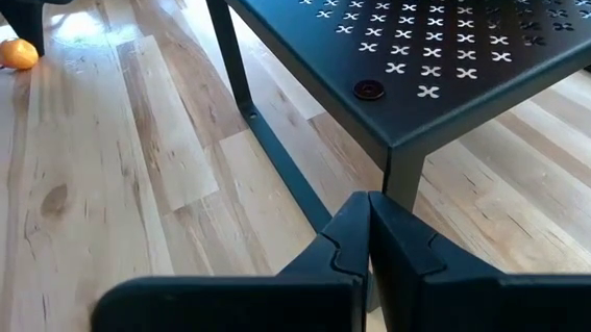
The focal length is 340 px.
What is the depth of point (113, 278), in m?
0.204
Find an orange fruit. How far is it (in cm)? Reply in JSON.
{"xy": [17, 53], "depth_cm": 35.8}
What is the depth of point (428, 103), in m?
0.099
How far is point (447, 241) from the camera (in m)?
0.071
